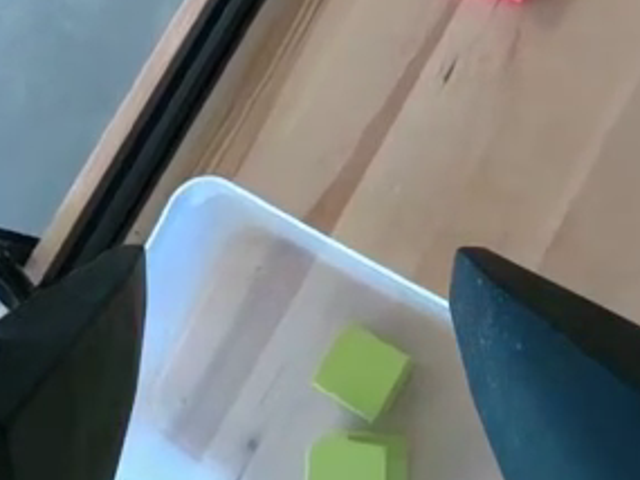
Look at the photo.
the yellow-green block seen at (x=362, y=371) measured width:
3 cm
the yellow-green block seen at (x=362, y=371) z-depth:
30 cm
